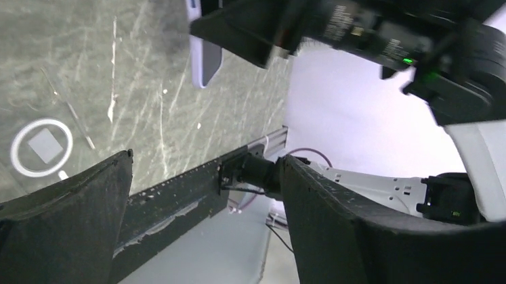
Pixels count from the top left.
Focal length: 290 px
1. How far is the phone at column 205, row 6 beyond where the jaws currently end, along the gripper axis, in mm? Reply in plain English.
In the gripper's forward direction, the gap from the tips to the phone at column 205, row 6 measures 180 mm.
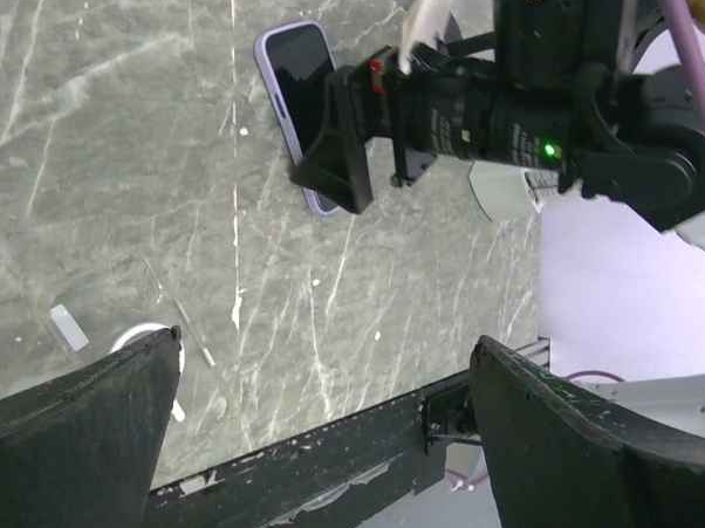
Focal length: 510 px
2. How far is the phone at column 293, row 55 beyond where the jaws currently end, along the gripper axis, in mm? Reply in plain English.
In the gripper's forward direction, the gap from the tips to the phone at column 293, row 55 measures 315 mm.
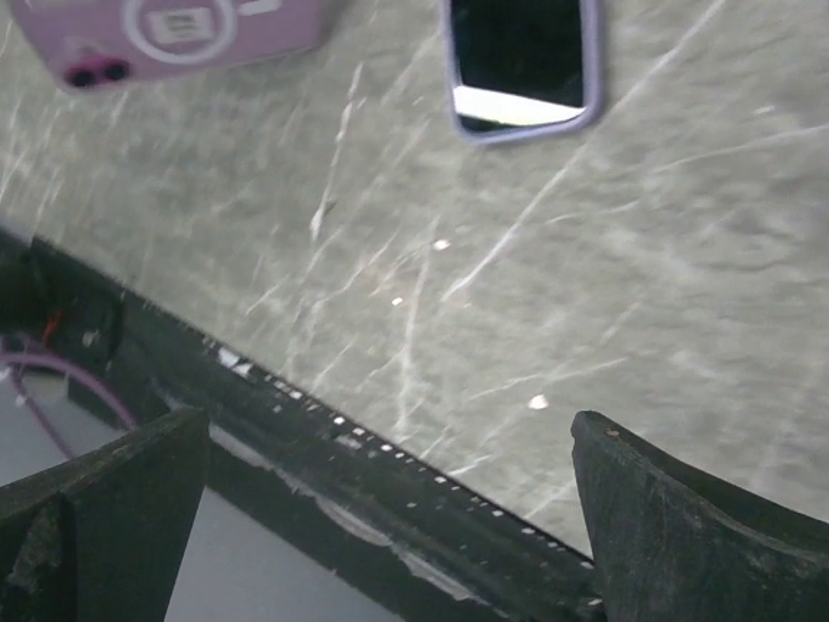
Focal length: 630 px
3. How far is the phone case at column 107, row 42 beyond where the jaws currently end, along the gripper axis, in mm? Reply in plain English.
In the gripper's forward direction, the gap from the tips to the phone case at column 107, row 42 measures 235 mm.
